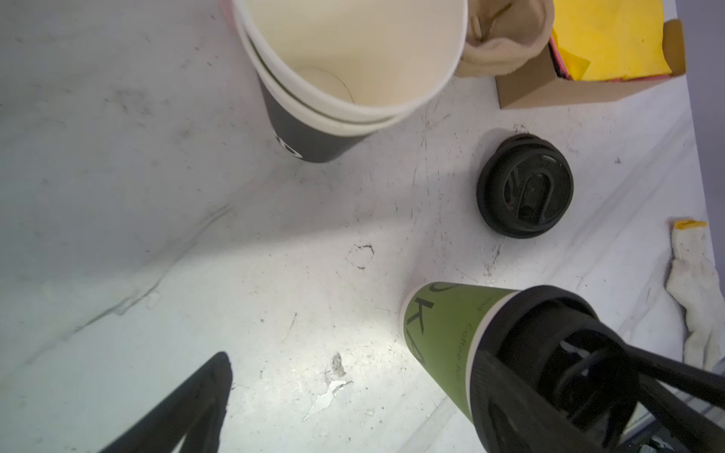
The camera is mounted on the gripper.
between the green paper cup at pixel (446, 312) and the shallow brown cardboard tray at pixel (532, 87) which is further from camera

the shallow brown cardboard tray

